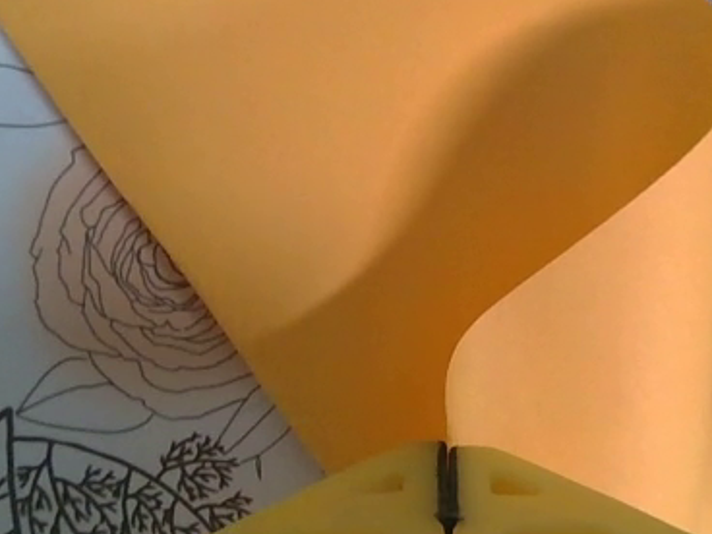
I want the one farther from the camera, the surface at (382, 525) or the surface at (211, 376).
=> The surface at (211, 376).
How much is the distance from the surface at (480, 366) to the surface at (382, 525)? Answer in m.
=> Approximately 0.031 m.
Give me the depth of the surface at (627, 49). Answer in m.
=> Approximately 0.115 m.
